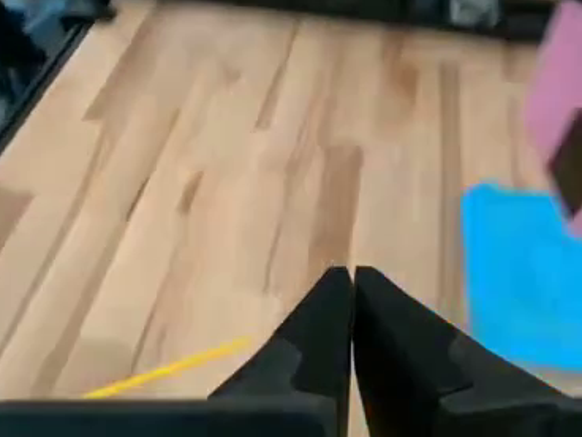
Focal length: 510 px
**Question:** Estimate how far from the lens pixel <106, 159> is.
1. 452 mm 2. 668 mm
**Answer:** 1

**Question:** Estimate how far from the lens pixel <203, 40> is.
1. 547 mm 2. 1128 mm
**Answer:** 1

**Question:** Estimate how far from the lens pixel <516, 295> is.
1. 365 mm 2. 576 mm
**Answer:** 1

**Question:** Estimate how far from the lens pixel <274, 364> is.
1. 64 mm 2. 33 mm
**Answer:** 1

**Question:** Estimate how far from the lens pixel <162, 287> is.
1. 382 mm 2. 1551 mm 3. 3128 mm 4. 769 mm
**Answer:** 1

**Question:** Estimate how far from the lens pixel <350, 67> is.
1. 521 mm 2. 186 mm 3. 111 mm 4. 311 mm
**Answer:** 1

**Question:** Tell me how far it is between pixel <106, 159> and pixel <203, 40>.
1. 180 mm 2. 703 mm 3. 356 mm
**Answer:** 1

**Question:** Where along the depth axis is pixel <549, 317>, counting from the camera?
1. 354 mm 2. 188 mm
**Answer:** 1

